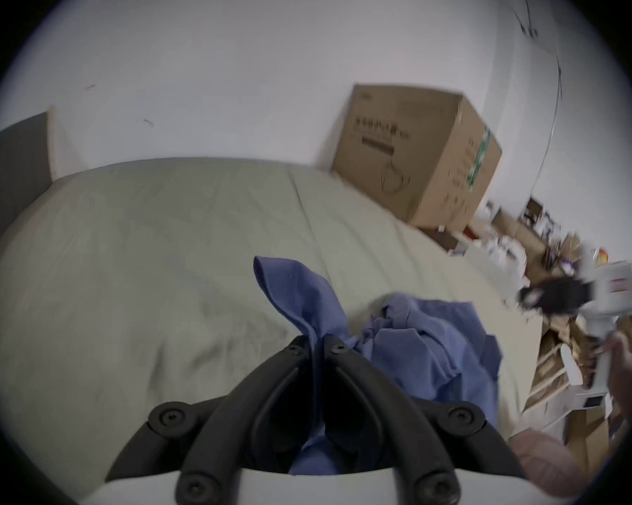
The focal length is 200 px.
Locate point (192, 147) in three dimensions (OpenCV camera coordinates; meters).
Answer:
(-0.532, -0.456, 0.684)

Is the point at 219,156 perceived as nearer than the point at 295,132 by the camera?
Yes

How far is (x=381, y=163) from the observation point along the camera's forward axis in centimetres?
73.3

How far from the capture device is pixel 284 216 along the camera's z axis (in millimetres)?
439

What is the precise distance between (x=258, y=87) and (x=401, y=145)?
2.087 feet

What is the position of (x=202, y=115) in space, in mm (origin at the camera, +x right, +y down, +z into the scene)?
(-468, -572, 620)

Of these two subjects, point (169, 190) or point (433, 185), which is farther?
point (433, 185)

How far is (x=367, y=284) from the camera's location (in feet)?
1.066

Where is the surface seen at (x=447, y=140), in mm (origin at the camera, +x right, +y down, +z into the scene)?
(404, -347, 472)

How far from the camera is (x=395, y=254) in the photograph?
0.438 metres

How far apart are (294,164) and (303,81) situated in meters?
0.414

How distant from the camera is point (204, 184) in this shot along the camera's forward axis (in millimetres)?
482

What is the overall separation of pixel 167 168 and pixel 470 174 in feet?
3.694

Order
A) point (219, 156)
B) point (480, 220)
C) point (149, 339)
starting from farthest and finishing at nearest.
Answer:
point (480, 220) > point (219, 156) > point (149, 339)

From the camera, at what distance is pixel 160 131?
1.864 ft

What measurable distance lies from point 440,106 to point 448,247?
0.484 metres

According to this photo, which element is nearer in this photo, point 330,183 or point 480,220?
point 330,183

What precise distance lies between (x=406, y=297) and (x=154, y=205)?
0.529 meters

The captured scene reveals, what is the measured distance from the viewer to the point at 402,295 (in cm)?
30.1

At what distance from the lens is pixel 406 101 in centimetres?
56.7

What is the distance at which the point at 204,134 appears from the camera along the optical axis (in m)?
0.676

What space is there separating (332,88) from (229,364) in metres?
1.095

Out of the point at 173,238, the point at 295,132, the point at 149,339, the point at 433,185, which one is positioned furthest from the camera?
the point at 295,132
